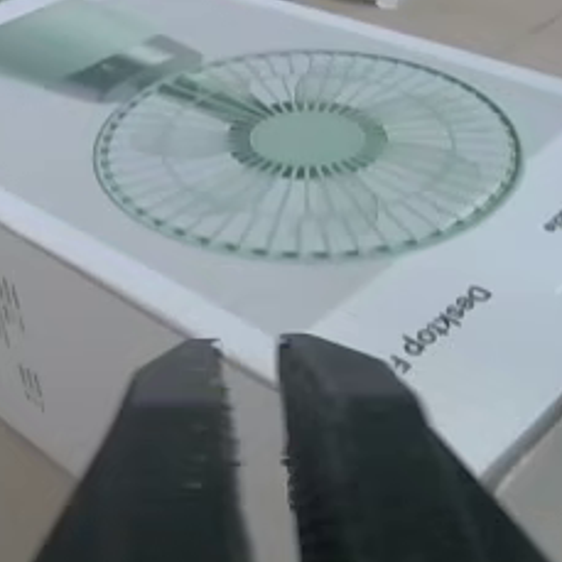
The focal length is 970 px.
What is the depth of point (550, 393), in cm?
17.0
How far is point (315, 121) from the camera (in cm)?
25.1
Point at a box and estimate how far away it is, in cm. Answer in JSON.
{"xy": [133, 160], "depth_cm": 24.0}
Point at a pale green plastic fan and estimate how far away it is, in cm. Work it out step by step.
Pixel: (281, 155)
Edge pixels: (96, 155), (519, 155)
Size in the image = 519 - 96 = 423 px
Real size ~ 10.3 cm
Depth = focal length * real size / size in the image = 970 * 10.3 / 423 = 23.6 cm
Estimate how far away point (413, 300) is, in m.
0.19
